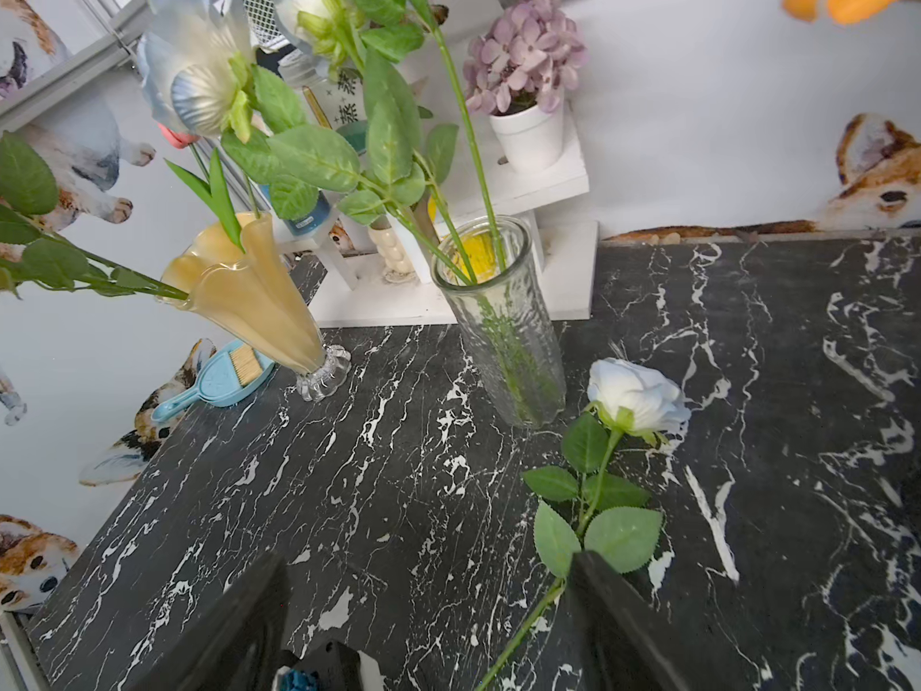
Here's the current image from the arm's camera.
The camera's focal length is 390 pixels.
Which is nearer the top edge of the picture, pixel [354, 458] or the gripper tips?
Pixel [354, 458] is nearer the top of the picture than the gripper tips.
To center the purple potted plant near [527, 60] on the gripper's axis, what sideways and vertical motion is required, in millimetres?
You'd move 74 millimetres right and 142 millimetres up.
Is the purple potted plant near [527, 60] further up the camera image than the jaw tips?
Yes.
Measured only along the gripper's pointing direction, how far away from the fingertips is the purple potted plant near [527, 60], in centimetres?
Around 30.3 centimetres forward.
